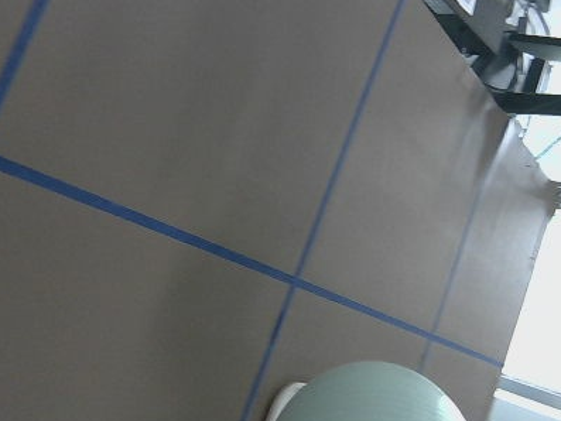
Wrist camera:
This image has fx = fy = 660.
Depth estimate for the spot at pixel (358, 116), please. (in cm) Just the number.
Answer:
78.8
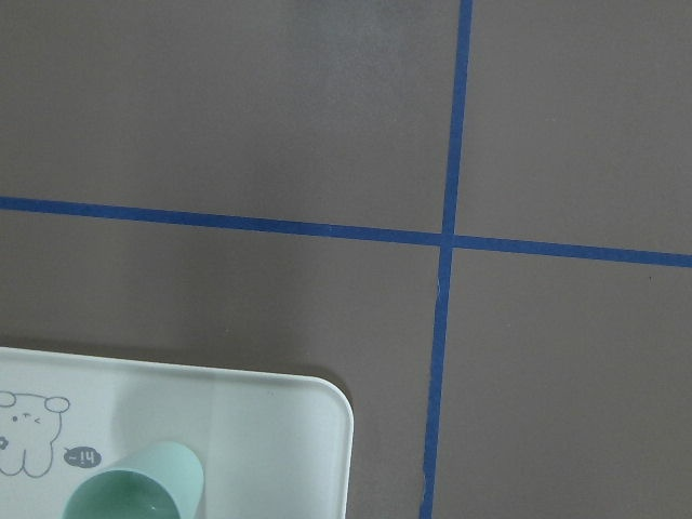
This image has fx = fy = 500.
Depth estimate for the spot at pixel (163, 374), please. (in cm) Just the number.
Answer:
38.5
